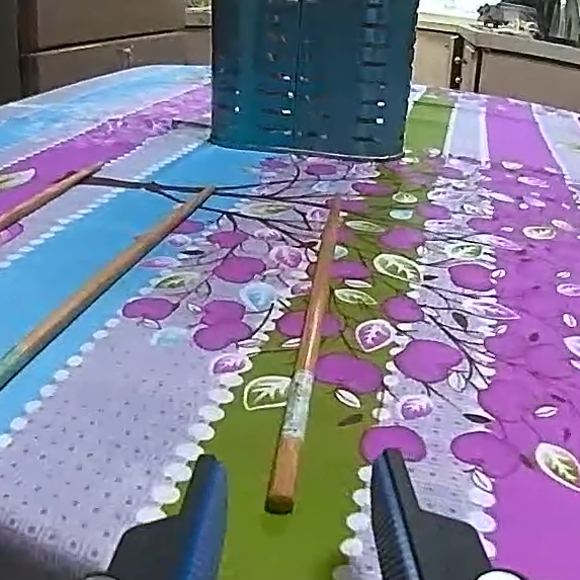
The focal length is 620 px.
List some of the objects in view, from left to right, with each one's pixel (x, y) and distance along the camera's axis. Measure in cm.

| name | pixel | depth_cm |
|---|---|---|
| wooden chopstick | [284, 471] | 15.9 |
| wooden cabinet | [433, 50] | 290.0 |

